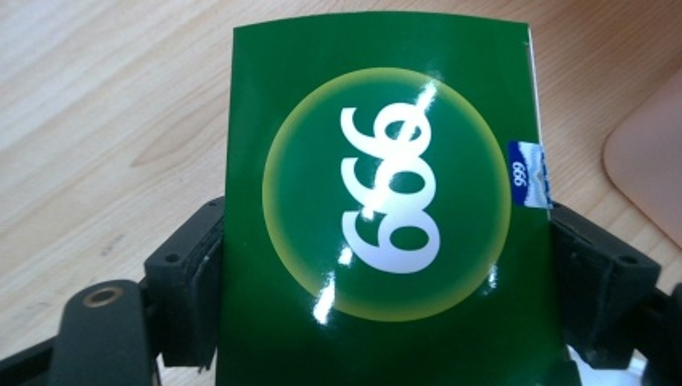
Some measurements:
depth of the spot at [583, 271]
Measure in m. It's 0.067m away.
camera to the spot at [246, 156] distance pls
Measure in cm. Its depth is about 7.6cm.
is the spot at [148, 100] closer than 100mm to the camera nope
